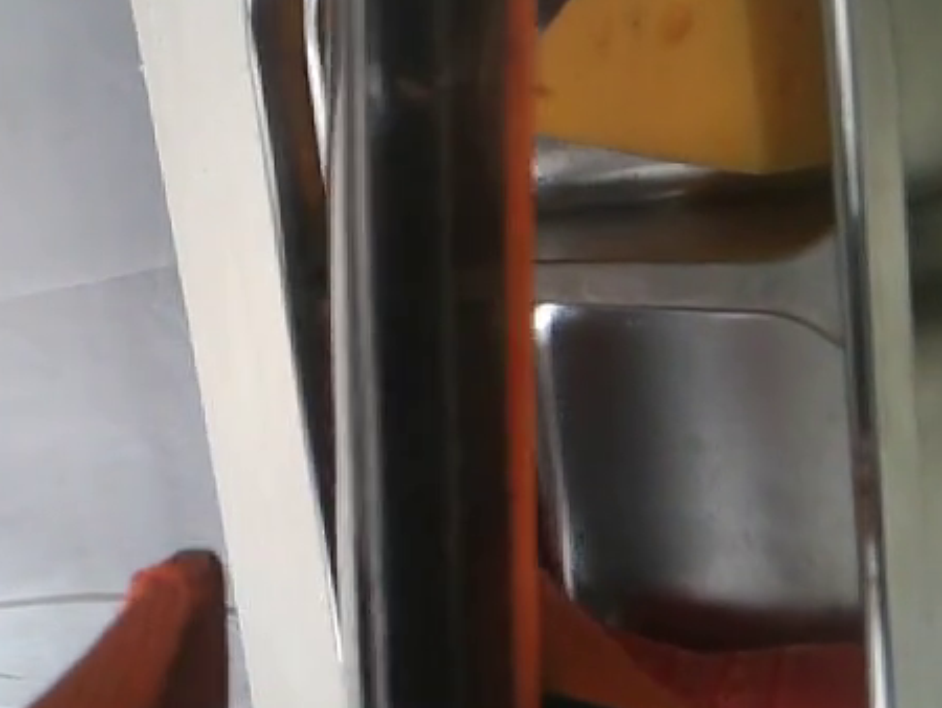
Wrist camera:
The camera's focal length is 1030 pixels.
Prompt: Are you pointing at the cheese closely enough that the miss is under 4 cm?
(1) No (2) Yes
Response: 1

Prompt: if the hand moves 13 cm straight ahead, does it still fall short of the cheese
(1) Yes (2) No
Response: 2

